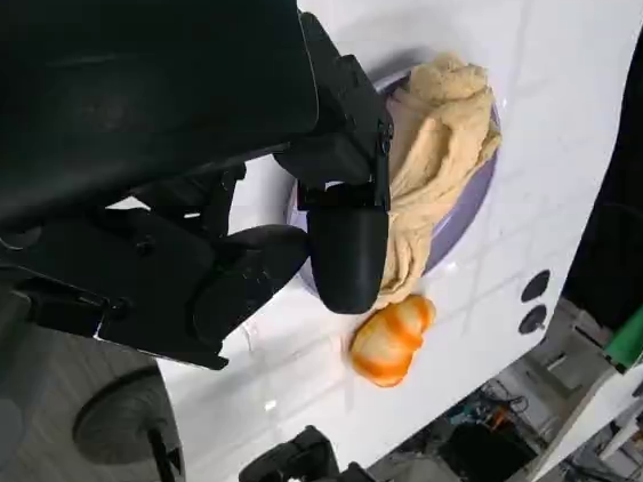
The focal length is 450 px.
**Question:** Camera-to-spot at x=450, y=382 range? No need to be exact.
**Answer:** 64 centimetres

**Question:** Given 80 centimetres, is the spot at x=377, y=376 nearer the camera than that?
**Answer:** yes

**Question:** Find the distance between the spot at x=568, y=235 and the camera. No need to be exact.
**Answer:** 60 centimetres

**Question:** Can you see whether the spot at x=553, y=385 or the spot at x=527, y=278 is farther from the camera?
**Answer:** the spot at x=553, y=385

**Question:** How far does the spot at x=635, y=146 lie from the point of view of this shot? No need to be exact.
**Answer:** 74 centimetres

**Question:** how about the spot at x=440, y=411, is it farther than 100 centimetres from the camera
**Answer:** no

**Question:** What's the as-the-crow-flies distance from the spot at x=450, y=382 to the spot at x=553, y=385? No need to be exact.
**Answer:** 76 centimetres

